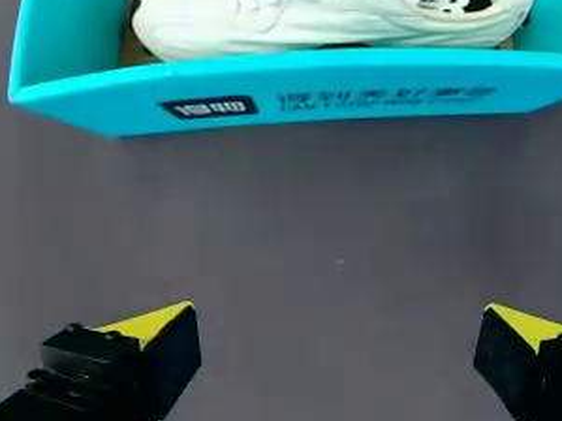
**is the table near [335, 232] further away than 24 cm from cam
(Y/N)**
Y

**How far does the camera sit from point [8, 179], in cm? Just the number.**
32

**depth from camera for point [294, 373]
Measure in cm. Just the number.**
32

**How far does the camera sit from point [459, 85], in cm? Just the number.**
21

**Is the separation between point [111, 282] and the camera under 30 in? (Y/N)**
Y

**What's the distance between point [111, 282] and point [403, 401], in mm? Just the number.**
272

